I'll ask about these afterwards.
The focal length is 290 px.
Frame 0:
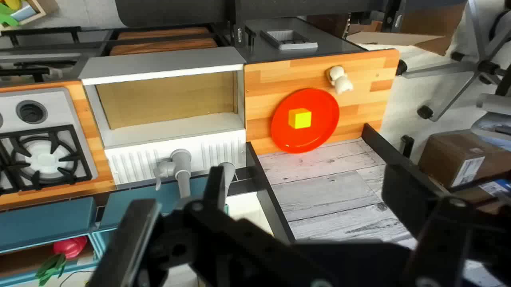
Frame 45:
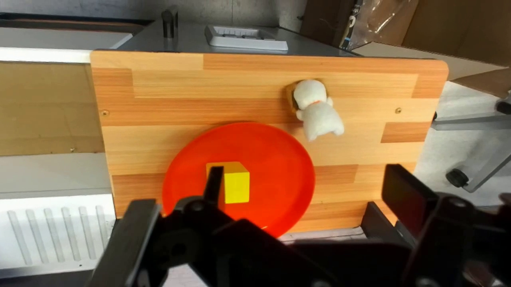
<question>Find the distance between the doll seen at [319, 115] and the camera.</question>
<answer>32.1 cm</answer>
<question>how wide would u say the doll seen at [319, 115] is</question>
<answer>4.6 cm</answer>
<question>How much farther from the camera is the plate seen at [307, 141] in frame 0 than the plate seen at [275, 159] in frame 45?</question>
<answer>43.4 cm</answer>
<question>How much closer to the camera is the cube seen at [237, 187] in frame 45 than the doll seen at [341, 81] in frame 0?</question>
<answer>37.8 cm</answer>
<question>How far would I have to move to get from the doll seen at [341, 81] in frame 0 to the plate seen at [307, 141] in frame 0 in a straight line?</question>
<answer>18.2 cm</answer>
